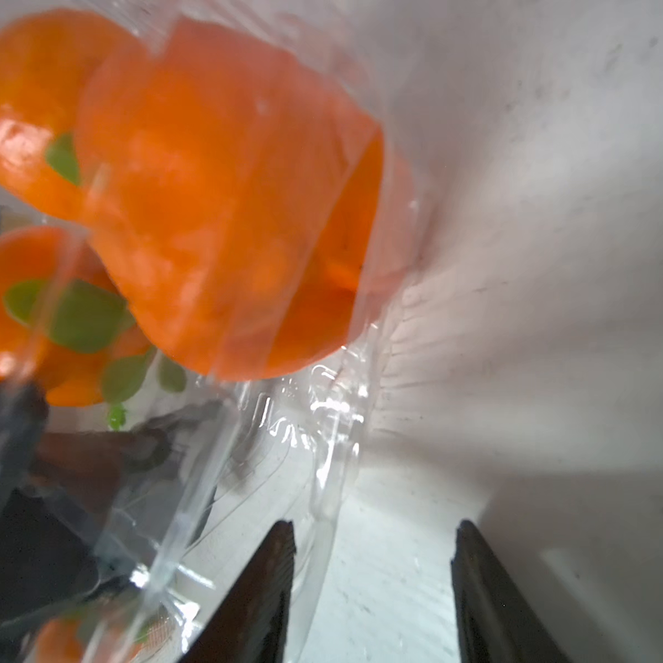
> What distance along the pointing axis separates the jaws from the orange at (24, 77)?
roughly 40 mm
> how far up or down should you move the gripper, in its own frame, to line up on the orange at (24, 77)?
up by 98 mm
> How far should you strafe to line up with the orange at (24, 77)?
left by 84 mm
